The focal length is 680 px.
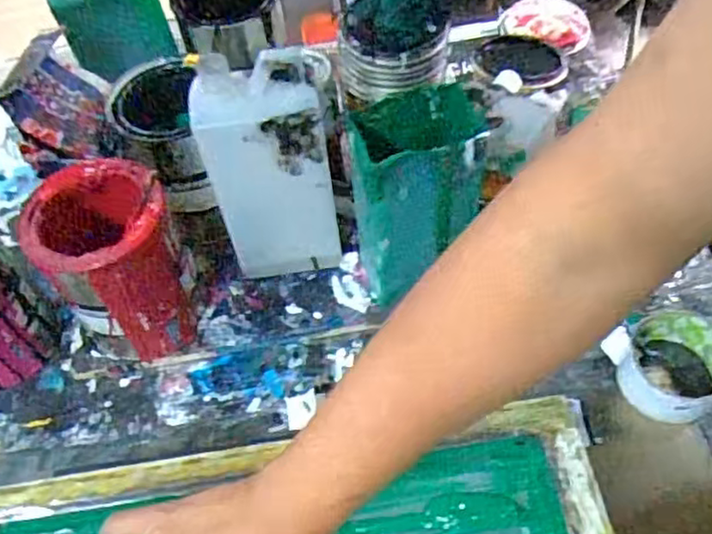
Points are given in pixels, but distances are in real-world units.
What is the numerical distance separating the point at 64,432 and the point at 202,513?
25.4cm

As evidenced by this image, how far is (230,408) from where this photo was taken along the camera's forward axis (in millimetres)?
589

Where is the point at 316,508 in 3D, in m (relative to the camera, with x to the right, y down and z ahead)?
(-0.022, 0.134, 0.370)

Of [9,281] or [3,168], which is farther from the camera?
[3,168]

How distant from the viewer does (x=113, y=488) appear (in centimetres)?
51.4

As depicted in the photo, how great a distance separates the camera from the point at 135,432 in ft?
1.906

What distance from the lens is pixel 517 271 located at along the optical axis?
0.321m

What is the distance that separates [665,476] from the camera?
546 mm

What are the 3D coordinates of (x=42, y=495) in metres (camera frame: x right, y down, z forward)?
(-0.238, 0.174, 0.511)

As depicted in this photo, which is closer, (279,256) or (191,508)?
(191,508)

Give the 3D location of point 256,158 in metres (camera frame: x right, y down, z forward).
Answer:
(-0.076, -0.083, 0.523)

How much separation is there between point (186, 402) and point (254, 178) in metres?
0.209

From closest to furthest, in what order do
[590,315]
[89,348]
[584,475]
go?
1. [590,315]
2. [584,475]
3. [89,348]

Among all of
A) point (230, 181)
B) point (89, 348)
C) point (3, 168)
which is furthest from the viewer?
point (3, 168)

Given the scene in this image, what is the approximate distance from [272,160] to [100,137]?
0.171 m

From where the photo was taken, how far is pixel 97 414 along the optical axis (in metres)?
0.593

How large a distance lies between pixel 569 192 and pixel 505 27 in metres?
0.610

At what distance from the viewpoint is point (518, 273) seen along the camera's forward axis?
12.65 inches

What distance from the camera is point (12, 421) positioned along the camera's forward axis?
1.954ft

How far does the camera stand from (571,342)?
0.335 m

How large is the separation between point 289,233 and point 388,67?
0.177 m

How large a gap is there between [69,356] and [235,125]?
0.931ft
